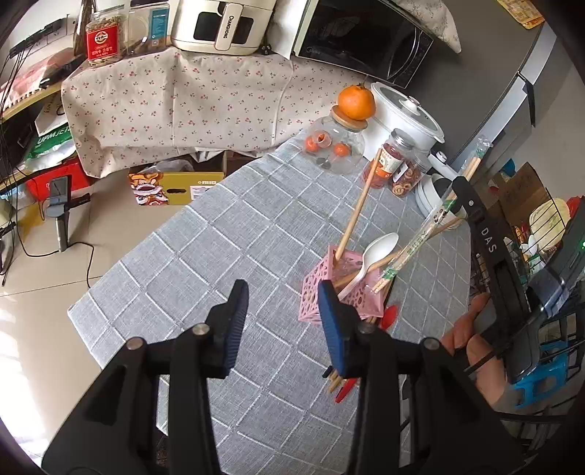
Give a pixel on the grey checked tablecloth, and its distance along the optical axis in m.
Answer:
[219, 255], 0.313 m

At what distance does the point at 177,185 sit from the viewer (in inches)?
21.46

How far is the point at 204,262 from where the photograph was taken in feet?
0.990

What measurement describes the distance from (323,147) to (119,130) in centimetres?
50.9

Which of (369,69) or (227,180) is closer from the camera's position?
(227,180)

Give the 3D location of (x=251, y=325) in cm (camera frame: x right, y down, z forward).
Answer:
(-4.1, 12.5, 27.5)

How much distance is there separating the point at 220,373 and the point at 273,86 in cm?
61.4

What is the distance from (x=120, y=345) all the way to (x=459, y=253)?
0.755 metres

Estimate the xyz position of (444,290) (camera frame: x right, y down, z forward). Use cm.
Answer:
(36.7, 13.6, 39.9)

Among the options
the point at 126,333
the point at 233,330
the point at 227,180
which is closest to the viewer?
the point at 233,330

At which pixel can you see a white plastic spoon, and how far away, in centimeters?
(378, 251), 24.2 centimeters

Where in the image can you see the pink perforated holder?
(314, 291)

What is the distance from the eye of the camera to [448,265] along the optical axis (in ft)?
1.450

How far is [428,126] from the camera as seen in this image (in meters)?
0.425

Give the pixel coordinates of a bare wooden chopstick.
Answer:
(356, 212)

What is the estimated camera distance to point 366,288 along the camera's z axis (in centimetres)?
26.3

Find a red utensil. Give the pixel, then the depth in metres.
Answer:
(387,316), 0.327 metres

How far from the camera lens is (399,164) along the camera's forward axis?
431 mm

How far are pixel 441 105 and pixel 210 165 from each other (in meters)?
0.883

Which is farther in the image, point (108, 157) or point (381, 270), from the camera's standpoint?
point (108, 157)

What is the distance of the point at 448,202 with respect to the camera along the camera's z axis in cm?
17.3

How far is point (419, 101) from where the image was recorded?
2.222 ft
